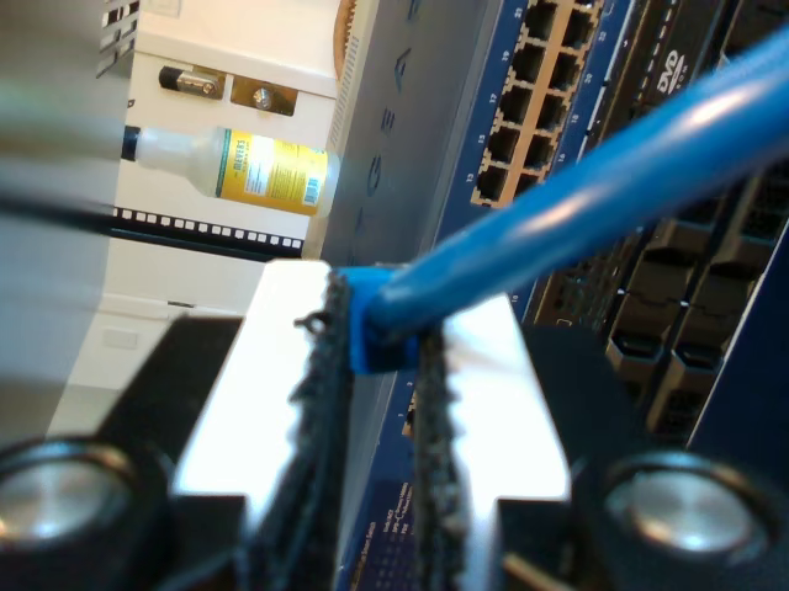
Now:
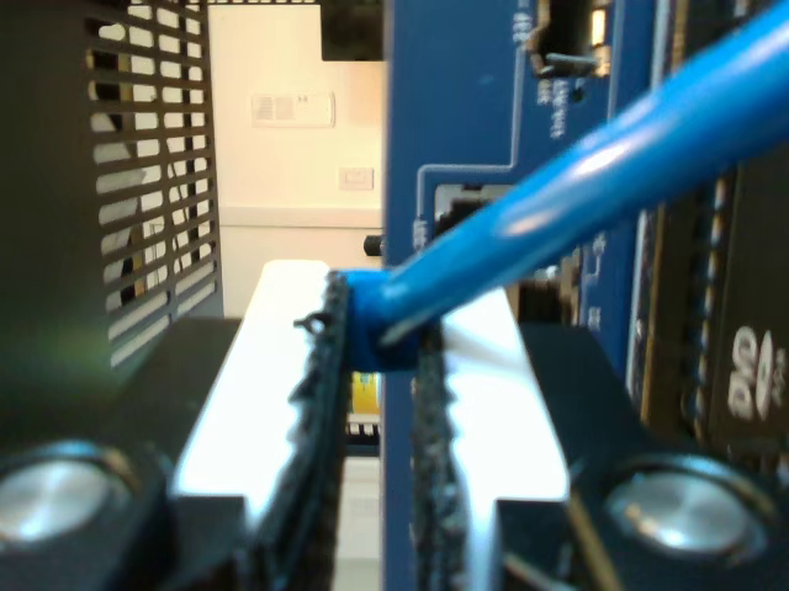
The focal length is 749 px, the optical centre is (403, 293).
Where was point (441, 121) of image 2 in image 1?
out of view
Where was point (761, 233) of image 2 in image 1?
[696, 20]
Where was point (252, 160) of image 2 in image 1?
out of view
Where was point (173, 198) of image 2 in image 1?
out of view
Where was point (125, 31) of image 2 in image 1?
out of view
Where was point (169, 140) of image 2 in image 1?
out of view
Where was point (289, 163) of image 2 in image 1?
out of view
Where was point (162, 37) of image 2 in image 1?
out of view
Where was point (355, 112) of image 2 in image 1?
out of view
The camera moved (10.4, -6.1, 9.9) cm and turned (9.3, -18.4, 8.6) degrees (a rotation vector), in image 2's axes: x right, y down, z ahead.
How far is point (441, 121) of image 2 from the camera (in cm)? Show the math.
In image 1: out of view, so can't triangulate
Estimated depth ≈ 13.0 cm
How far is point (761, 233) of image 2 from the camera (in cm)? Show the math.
In image 1: (696, 20)
Lens distortion: small
Without the rotation = (696, 20) rotated by (-9.3, 18.4, -8.6) degrees = (952, 49)
Shift in x = 952 - 761 = 191 px
Pixels from centre = 952 - 403 = 549 px
Depth = (focal length · move right - pixels from centre · move ahead) / shift = (749 · 10.4 - 549 · 9.9) / 191 = (7789.6 - 5435.1) / 191 = 2354.5 / 191 = 12.3 cm
